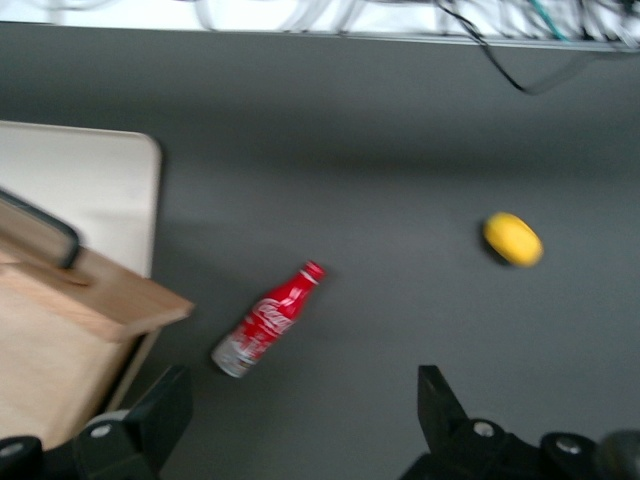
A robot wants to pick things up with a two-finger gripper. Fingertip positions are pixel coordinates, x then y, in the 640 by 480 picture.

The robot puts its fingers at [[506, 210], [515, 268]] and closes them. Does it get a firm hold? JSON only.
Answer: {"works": true}

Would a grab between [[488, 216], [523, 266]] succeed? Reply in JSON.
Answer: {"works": true}

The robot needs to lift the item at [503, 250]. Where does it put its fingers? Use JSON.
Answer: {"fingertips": [[490, 256], [526, 221]]}

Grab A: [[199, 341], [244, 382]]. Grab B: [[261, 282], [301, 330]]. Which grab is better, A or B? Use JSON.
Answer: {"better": "B", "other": "off_balance"}

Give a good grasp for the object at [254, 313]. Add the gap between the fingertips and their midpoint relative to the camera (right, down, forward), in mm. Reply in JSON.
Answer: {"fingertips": [[251, 299], [289, 334]], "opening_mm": 70, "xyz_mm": [-74, 105, 526]}

